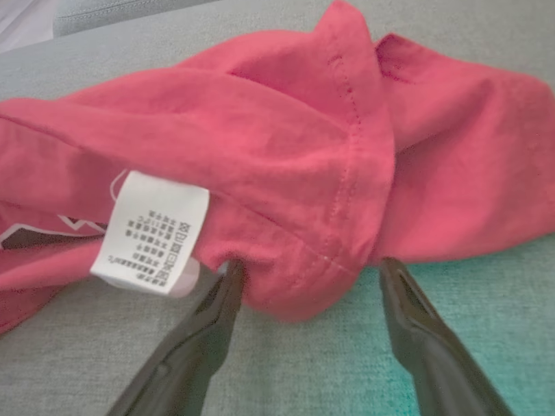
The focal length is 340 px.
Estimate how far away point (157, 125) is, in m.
0.110
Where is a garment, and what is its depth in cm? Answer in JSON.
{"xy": [371, 151], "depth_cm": 11.4}
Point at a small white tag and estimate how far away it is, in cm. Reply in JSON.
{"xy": [157, 216], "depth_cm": 10.1}
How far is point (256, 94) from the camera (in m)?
0.119
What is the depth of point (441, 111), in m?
0.119
